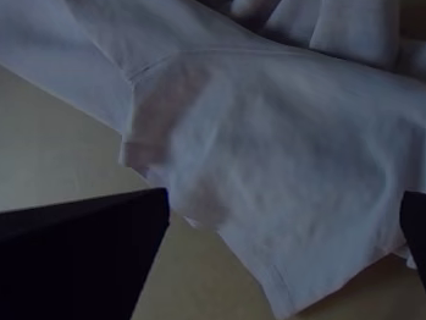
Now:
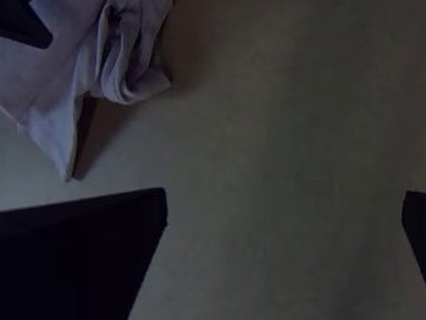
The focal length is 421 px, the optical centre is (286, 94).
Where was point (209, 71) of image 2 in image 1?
hidden
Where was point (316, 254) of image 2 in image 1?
[358, 299]
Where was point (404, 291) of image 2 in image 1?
out of view
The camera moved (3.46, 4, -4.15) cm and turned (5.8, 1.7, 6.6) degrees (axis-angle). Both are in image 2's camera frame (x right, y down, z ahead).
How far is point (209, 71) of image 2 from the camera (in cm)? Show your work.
Same point in image 1: hidden, so can't triangulate
Estimated depth ≈ 32.0 cm
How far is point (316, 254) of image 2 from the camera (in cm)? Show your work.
Same point in image 1: (358, 299)
Lens distortion: too large to triangulate
Estimated depth ≈ 27.3 cm
